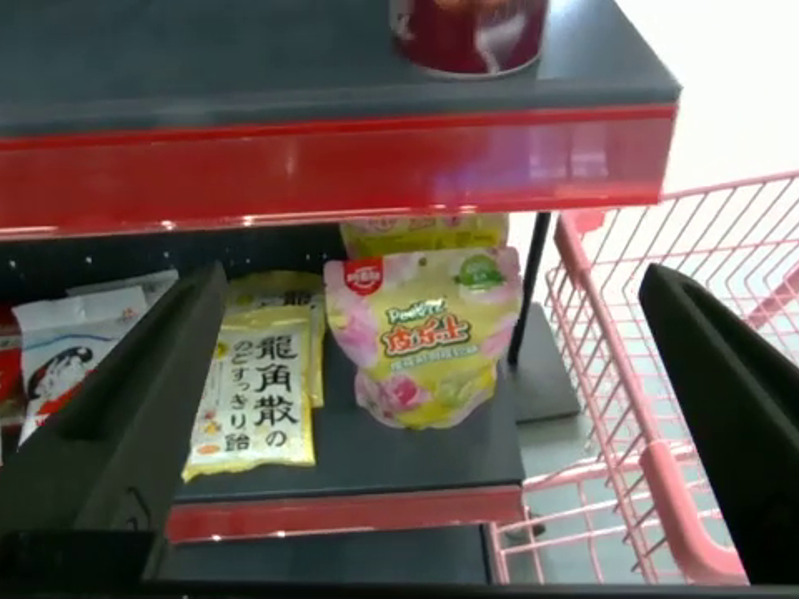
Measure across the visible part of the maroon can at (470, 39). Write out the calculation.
Real size ≈ 5.7 cm
Endpoints: (397, 39), (541, 39)
Size in pixels = 541 - 397 = 144 px
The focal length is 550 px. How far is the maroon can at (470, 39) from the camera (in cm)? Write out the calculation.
Depth = focal length * real size / size in pixels = 550 * 5.7 / 144 = 21.8 cm
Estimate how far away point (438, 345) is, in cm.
49.5
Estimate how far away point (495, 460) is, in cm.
54.5
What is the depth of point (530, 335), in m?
1.25
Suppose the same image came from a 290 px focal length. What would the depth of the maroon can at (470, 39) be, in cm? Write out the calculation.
Depth = focal length * real size / size in pixels = 290 * 5.7 / 144 = 11.5 cm
